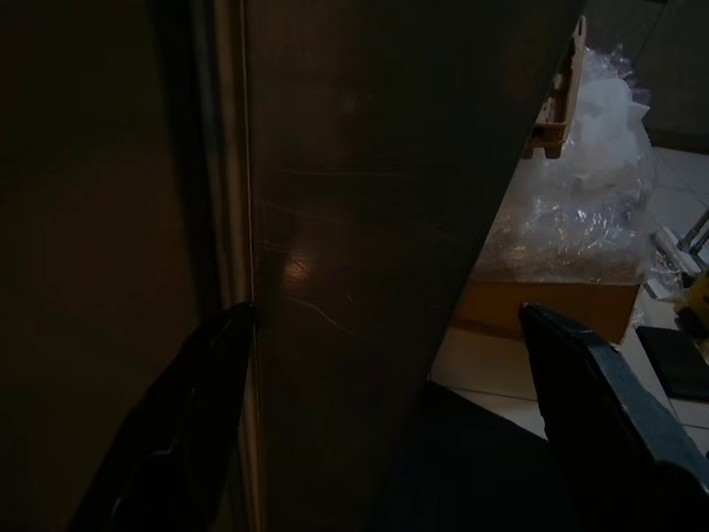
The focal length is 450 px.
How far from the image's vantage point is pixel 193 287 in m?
0.114

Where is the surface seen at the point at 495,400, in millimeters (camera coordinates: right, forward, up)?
(313, 978, -293)

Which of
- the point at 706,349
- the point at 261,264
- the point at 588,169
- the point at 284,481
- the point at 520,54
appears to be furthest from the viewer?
the point at 706,349

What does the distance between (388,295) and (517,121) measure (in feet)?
0.152

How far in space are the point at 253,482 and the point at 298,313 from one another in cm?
9.3

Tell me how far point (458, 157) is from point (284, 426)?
0.100 meters

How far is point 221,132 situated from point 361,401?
0.083 m

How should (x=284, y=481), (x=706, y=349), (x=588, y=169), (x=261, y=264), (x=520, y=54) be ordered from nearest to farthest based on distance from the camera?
(x=520, y=54) < (x=261, y=264) < (x=284, y=481) < (x=588, y=169) < (x=706, y=349)

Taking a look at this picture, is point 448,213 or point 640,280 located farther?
point 640,280

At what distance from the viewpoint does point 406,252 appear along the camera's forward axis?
0.097m

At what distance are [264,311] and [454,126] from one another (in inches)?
2.49

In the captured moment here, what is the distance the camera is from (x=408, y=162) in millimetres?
86

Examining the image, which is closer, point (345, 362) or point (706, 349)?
point (345, 362)

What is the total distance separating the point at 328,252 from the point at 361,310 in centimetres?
1.8

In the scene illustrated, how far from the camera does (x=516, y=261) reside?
31.93 inches

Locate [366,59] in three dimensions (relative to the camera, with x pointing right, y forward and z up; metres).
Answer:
(0.002, 0.076, 0.036)

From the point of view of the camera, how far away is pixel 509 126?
0.081 meters

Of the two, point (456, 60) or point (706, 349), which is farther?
point (706, 349)

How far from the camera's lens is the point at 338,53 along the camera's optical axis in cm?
7.6

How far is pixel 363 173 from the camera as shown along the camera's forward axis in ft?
0.289

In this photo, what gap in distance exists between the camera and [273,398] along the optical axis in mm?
132

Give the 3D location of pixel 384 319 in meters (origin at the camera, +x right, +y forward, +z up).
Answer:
(0.007, 0.108, -0.013)

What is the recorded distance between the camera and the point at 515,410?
0.968 metres
